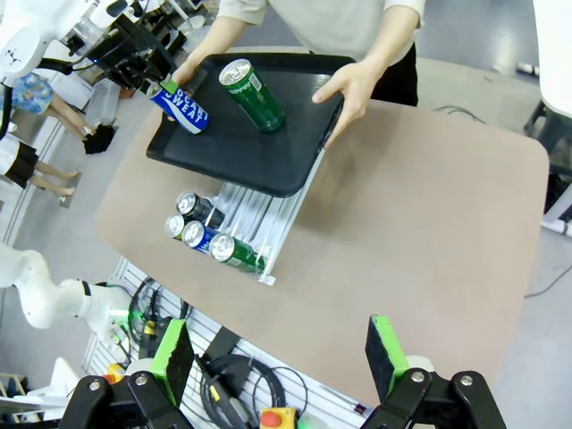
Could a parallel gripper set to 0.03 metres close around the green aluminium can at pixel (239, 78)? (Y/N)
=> N
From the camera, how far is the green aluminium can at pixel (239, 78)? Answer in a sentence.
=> The camera's distance to the green aluminium can at pixel (239, 78) comes out to 0.461 metres.
